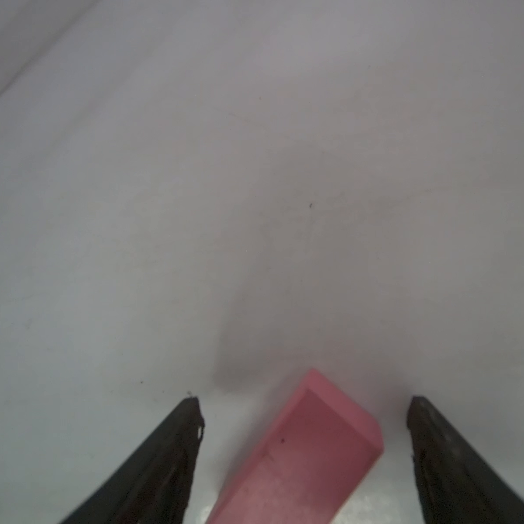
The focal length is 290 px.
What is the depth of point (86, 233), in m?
0.11
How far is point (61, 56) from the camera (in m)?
0.12
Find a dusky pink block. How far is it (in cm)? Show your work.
Pixel: (313, 457)
Opposite edges: (257, 444), (342, 504)
Size in pixels = sqrt((342 - 257)^2 + (504 - 444)^2) = 104 px
Actual size ≈ 3.0 cm
Depth = focal length * actual size / size in pixels = 290 * 3.0 / 104 = 8.4 cm
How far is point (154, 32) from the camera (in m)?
0.11
